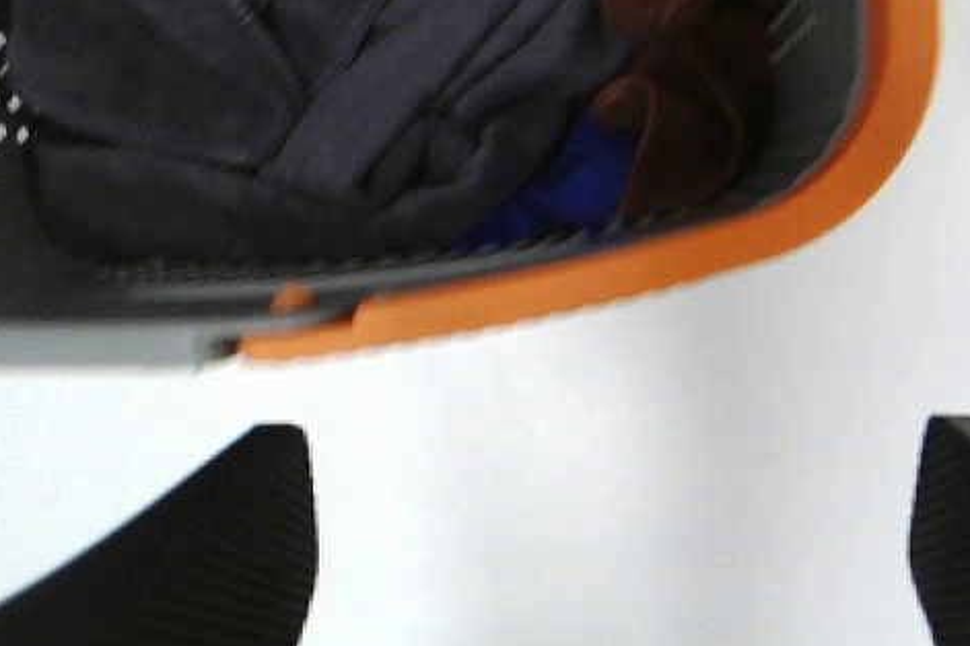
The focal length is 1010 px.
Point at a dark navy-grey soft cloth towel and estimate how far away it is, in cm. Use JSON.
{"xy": [307, 23], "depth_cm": 32.7}
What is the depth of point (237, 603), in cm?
9.8
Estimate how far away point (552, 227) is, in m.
0.31
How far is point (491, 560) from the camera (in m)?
0.39
